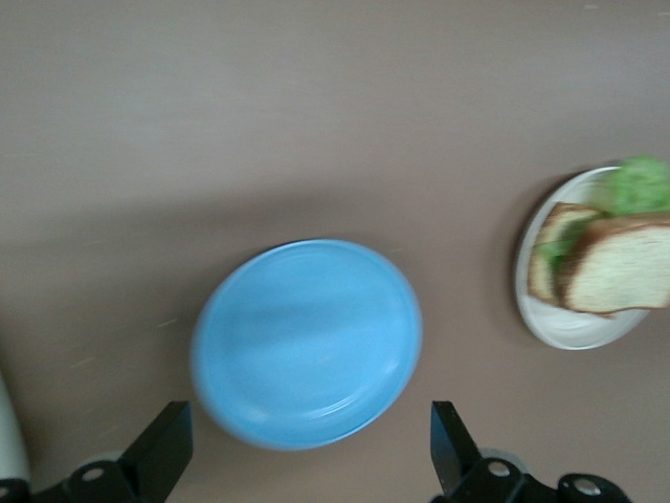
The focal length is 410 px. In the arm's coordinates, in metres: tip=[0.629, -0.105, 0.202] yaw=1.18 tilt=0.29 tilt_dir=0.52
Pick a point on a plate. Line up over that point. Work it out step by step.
Plate: at (306, 348)
Going straight down, the gripper lands at: (272, 271)
Error right in the image ≈ 0.026 m
Error up in the image ≈ -0.080 m
Image right, in the arm's axes = (cos(yaw), sin(yaw)) = (cos(1.18), sin(1.18)) = (0.381, 0.925)
Image up, in the arm's axes = (-sin(yaw), cos(yaw)) = (-0.925, 0.381)
Move = error right × image right + error up × image up = 0.026 × (0.381, 0.925) + (-0.080) × (-0.925, 0.381) = (0.084, -0.006) m
Goal = tip + move = (0.629, -0.105) + (0.084, -0.006) = (0.713, -0.111) m
Length of the move = √(0.084² + (-0.006)²) = 0.084 m
Lined up to begin with (within 0.02 m)? 0.084 ≥ 0.02, so no
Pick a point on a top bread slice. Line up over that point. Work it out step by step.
Top bread slice: at (615, 271)
Going straight down, the gripper lands at: (272, 271)
Error right in the image ≈ 0.334 m
Error up in the image ≈ -0.025 m
Image right, in the arm's axes = (cos(yaw), sin(yaw)) = (cos(1.18), sin(1.18)) = (0.381, 0.925)
Image up, in the arm's axes = (-sin(yaw), cos(yaw)) = (-0.925, 0.381)
Move = error right × image right + error up × image up = 0.334 × (0.381, 0.925) + (-0.025) × (-0.925, 0.381) = (0.150, 0.299) m
Goal = tip + move = (0.629, -0.105) + (0.150, 0.299) = (0.779, 0.194) m
Length of the move = √(0.150² + 0.299²) = 0.335 m
Lined up to begin with (within 0.02 m)? 0.335 ≥ 0.02, so no
